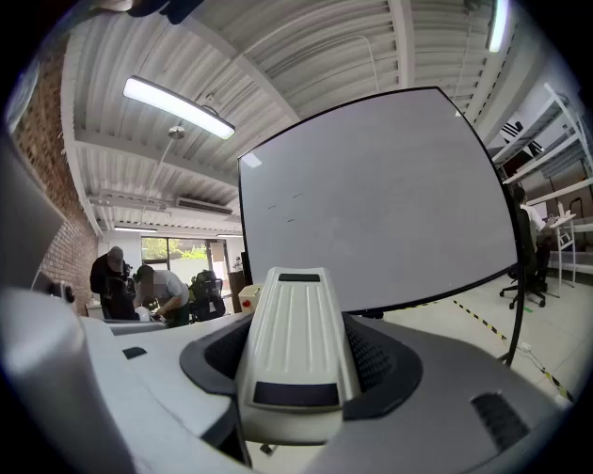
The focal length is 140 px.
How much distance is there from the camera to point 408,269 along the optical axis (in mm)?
392

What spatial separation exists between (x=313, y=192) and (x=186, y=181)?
9.191 ft

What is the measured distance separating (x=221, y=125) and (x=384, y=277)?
1.783m

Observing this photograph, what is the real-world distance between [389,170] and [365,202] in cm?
15.2

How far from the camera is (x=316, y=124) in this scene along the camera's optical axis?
556 mm

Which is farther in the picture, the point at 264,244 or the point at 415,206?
the point at 264,244

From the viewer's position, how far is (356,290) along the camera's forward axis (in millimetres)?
461

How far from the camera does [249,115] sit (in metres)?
1.404

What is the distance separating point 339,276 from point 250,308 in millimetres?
372

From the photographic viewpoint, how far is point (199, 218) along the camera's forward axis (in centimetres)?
315.1

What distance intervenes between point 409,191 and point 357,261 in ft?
1.021

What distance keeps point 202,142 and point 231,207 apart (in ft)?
6.862

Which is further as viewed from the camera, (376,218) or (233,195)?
(233,195)

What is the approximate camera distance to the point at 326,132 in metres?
0.536

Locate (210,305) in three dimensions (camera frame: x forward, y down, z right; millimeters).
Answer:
(2190, 1223, -1549)

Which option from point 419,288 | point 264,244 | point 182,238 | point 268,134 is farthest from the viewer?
point 182,238

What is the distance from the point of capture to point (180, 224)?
3379 mm

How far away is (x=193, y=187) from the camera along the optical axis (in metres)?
2.421

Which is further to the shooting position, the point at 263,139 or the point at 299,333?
the point at 263,139

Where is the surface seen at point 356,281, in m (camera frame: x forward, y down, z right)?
(0.463, 0.157, 0.209)

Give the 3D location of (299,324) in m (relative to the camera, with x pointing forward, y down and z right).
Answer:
(0.074, 0.051, 0.002)

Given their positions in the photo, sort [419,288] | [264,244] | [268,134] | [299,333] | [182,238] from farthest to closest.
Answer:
[182,238] > [268,134] > [264,244] > [419,288] > [299,333]

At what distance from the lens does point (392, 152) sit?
0.426m
